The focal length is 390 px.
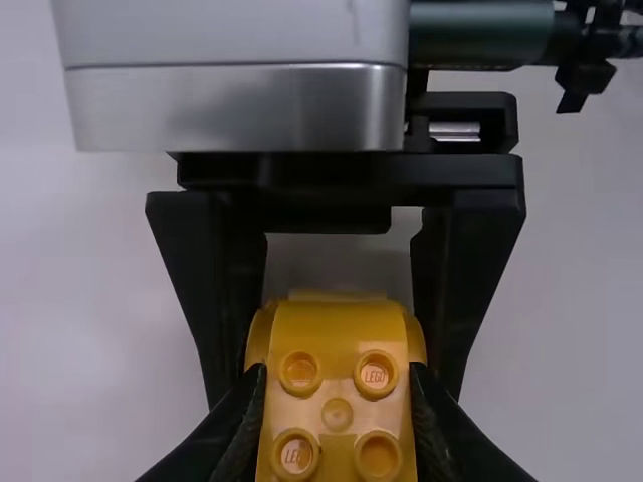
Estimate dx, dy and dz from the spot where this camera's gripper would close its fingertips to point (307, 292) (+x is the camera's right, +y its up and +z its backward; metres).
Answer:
(-0.007, 0.021, -0.016)

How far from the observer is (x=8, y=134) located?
8.67 inches

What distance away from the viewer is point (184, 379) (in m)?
0.144

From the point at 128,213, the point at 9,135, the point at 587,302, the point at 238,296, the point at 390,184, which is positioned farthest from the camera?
the point at 9,135

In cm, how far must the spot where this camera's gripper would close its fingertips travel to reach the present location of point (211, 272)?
4.3

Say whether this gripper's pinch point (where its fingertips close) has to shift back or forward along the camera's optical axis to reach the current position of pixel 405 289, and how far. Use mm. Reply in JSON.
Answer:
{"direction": "forward", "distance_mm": 75}

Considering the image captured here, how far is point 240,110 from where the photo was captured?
0.048 m

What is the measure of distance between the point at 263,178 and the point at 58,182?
0.158m

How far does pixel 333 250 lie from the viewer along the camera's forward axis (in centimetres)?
18.1

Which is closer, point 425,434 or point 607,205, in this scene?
point 425,434

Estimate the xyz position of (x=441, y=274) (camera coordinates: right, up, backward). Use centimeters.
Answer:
(2.9, -0.8, -10.3)

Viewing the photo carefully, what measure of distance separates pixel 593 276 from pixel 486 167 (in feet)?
0.396

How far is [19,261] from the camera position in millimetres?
171

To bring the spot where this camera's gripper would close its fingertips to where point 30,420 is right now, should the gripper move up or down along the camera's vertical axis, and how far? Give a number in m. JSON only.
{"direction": "down", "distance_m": 0.026}

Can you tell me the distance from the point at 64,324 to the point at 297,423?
0.400 feet

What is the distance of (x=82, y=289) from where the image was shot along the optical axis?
164 millimetres

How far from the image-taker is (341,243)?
0.601 ft

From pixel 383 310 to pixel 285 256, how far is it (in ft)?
0.279

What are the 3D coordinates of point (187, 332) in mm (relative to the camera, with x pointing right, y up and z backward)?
(-57, -35, -155)

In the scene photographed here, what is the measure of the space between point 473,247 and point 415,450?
4.8cm

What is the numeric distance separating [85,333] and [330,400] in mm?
117

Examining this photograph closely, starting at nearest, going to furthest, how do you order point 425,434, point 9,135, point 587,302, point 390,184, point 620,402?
point 425,434 → point 390,184 → point 620,402 → point 587,302 → point 9,135

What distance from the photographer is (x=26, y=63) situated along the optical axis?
0.261 m

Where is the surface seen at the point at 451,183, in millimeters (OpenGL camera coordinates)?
(29, 15, -95)

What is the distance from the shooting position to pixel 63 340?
0.151m

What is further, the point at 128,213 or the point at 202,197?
the point at 128,213

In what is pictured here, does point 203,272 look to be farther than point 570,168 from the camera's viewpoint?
No
